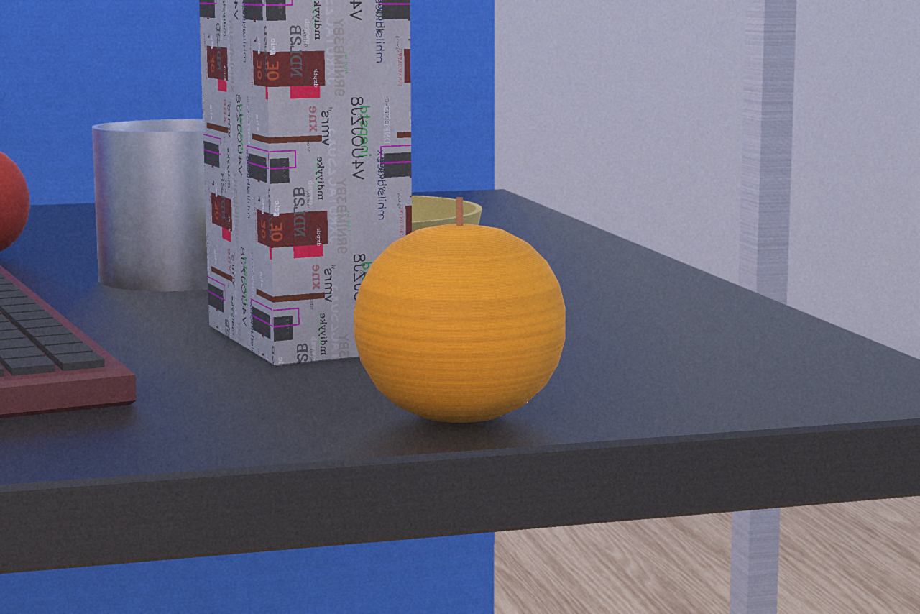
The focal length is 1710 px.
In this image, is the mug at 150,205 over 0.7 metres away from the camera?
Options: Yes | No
Yes
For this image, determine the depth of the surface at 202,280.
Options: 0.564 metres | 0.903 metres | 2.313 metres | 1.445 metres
0.903 metres
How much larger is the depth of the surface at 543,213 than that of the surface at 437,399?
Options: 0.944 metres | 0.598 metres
0.598 metres
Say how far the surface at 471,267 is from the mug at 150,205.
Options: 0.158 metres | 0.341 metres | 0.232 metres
0.341 metres
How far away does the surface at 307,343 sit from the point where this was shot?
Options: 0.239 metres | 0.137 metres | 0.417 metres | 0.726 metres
0.726 metres
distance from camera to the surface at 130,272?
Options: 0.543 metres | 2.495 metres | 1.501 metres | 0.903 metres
0.903 metres
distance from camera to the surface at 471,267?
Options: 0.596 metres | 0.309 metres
0.596 metres
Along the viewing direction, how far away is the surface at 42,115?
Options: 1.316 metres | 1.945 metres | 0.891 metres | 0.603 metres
1.316 metres
